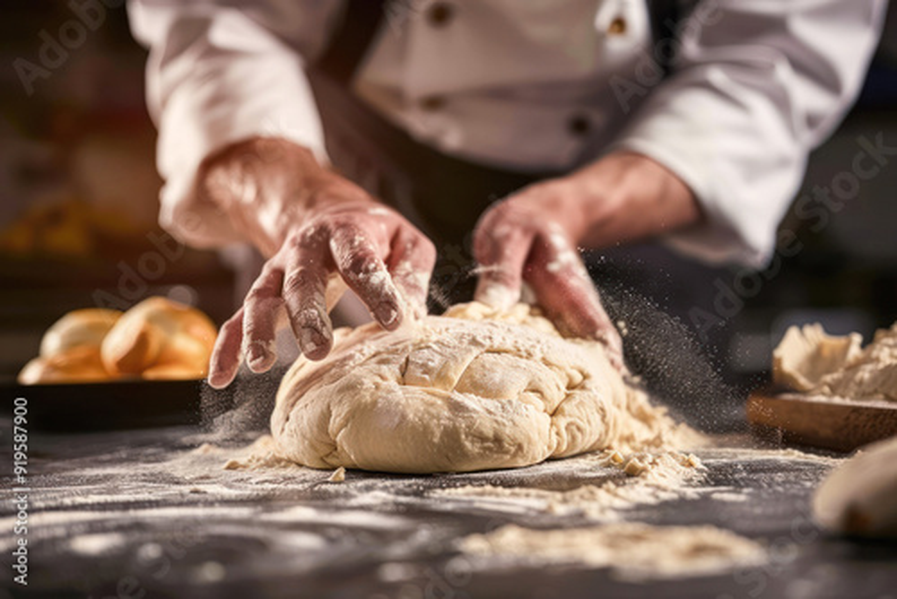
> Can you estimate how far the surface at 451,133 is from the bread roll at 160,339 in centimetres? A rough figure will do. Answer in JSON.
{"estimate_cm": 28}
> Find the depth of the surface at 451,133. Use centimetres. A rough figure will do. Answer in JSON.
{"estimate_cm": 103}
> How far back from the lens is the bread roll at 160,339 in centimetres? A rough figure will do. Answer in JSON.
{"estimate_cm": 102}
